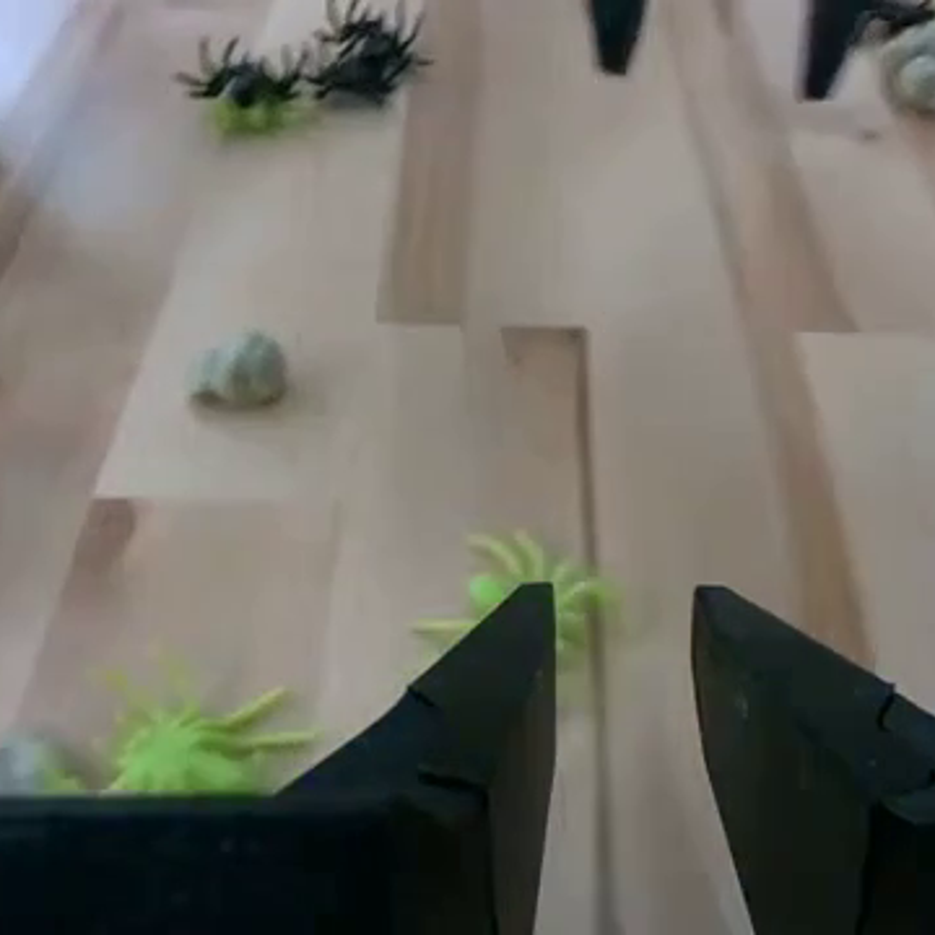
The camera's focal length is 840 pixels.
**What is the current distance between the fingertips and the green spider at 183,751?
A) 9 centimetres
B) 4 centimetres
C) 6 centimetres
D) 3 centimetres**
C

